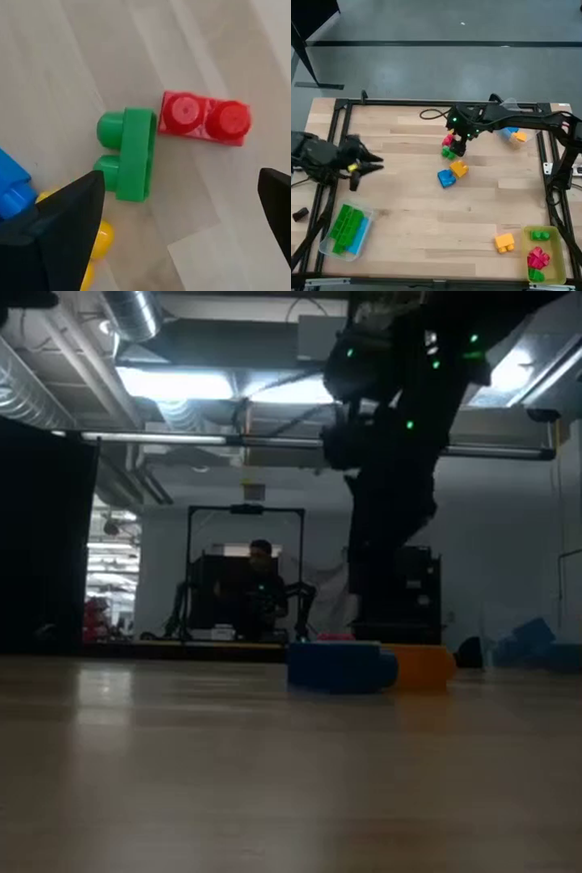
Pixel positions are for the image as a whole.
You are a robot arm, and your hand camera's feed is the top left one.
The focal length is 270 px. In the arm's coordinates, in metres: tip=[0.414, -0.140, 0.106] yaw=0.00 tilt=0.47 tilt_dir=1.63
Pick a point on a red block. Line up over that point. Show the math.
Red block: at (205, 119)
Where the gripper would land: (171, 178)
Gap right in the image ≈ 0.022 m
Gap up in the image ≈ 0.041 m
Image right, in the arm's axes = (cos(yaw), sin(yaw)) = (cos(0.00), sin(0.00)) = (1.000, 0.000)
Image up, in the arm's axes = (-sin(yaw), cos(yaw)) = (0.000, 1.000)
Move = gap right × image right + gap up × image up = 0.022 × (1.000, 0.000) + 0.041 × (0.000, 1.000) = (0.022, 0.041) m
New position = tip + move = (0.414, -0.140) + (0.022, 0.041) = (0.436, -0.099) m
Length of the move = √(0.022² + 0.041²) = 0.047 m
Lined up to begin with (within 0.02 m)? 0.047 ≥ 0.02, so no
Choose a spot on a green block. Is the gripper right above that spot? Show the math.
Green block: at (130, 153)
Where the gripper would land: (171, 178)
Gap right in the image ≈ -0.029 m
Gap up in the image ≈ 0.018 m
Image right, in the arm's axes = (cos(yaw), sin(yaw)) = (cos(0.00), sin(0.00)) = (1.000, 0.000)
Image up, in the arm's axes = (-sin(yaw), cos(yaw)) = (0.000, 1.000)
Move = gap right × image right + gap up × image up = -0.029 × (1.000, 0.000) + 0.018 × (0.000, 1.000) = (-0.029, 0.018) m
New position = tip + move = (0.414, -0.140) + (-0.029, 0.018) = (0.385, -0.122) m
Length of the move = √((-0.029)² + 0.018²) = 0.034 m
Lined up (within 0.02 m)? 0.034 ≥ 0.02, so no
